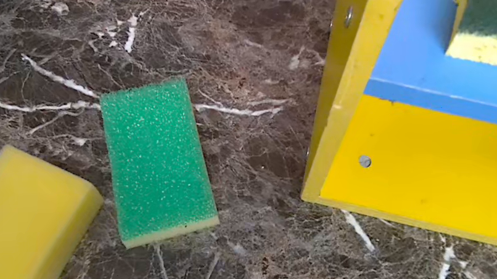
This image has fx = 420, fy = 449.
I need the yellow sponge at (10,234) at the bright green sponge at (159,162). Do I move it left or right in the picture? right
Quick check: is the bright green sponge at (159,162) more than 50 mm wide? Yes.
Considering only the image's vertical axis, to reach the bright green sponge at (159,162), which way does the yellow sponge at (10,234) need to move? up
